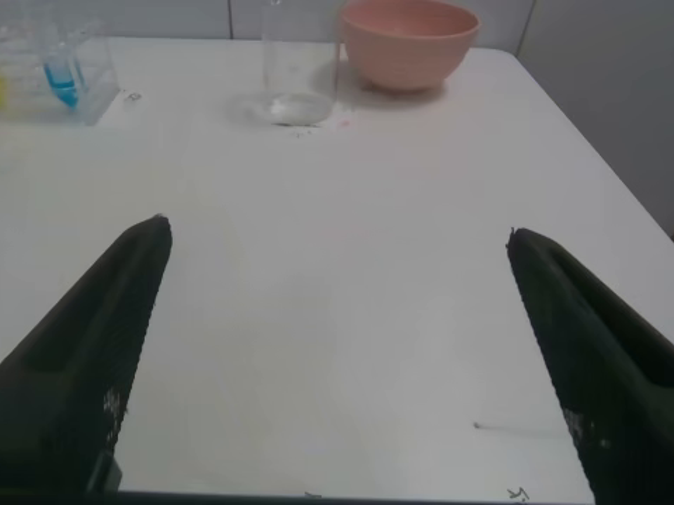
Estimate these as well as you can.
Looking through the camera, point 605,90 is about 27.8 in away.
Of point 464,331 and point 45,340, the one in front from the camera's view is point 45,340.
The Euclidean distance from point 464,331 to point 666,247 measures 7.4 in.
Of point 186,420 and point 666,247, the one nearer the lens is point 186,420.
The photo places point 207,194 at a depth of 14.1 in.
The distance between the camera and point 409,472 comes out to 8.4 in.
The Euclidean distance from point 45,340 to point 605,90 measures 32.0 in.
